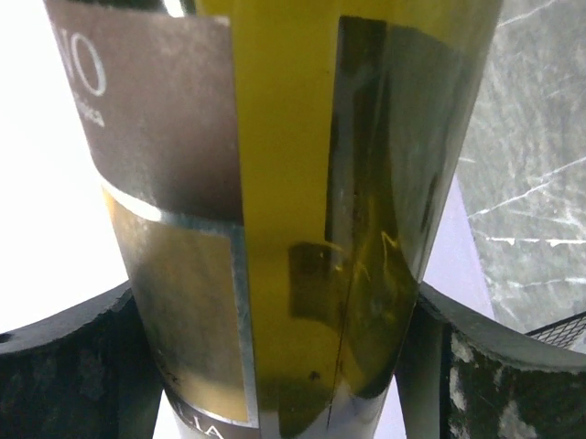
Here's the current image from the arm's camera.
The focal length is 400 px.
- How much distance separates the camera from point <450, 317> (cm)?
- 9.3 centimetres or so.
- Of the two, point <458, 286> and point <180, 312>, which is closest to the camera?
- Should be point <180, 312>.
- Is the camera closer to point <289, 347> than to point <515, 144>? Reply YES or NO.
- YES
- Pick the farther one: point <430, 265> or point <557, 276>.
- Point <430, 265> lies farther out.
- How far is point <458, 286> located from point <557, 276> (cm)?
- 16.8 centimetres or so.
